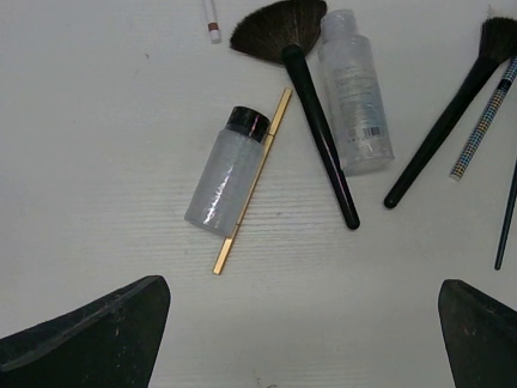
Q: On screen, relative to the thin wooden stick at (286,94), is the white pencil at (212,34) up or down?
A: Up
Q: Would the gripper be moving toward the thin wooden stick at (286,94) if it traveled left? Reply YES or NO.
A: YES
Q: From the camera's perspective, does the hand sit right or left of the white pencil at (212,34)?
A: Right
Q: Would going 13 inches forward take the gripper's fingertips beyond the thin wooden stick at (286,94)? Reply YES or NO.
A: YES
